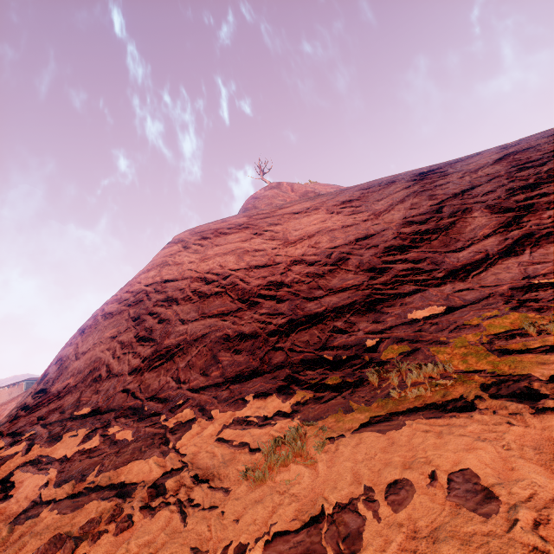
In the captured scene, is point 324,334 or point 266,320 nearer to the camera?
point 324,334

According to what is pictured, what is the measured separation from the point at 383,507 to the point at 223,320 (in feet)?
16.2

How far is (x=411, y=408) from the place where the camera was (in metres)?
2.33

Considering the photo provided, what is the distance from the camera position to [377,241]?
7.19 metres

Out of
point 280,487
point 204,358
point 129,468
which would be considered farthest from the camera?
point 204,358

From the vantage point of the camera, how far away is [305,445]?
7.31 feet

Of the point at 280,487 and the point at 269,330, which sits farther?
the point at 269,330

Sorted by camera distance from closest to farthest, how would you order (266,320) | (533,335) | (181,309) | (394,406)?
(394,406) → (533,335) → (266,320) → (181,309)

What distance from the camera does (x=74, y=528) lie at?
2.27 meters

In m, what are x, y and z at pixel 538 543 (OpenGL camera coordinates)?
(1.02, -1.04, -1.08)

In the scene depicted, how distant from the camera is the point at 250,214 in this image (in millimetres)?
14094

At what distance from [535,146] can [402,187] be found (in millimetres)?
3588

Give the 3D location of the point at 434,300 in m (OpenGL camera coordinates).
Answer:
(2.42, -0.37, -4.27)

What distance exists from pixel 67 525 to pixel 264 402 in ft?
6.81

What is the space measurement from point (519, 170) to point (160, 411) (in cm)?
962

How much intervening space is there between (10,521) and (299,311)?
4512 mm

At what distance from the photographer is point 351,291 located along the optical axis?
5.68 m

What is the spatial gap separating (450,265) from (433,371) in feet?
10.3

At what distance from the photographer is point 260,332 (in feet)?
17.3

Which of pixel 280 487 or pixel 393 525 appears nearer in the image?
pixel 393 525

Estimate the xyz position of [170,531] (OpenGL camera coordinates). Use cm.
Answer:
(-73, -174, -190)

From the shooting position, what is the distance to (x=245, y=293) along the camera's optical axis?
6.99 meters

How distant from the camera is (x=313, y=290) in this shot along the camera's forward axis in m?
6.23
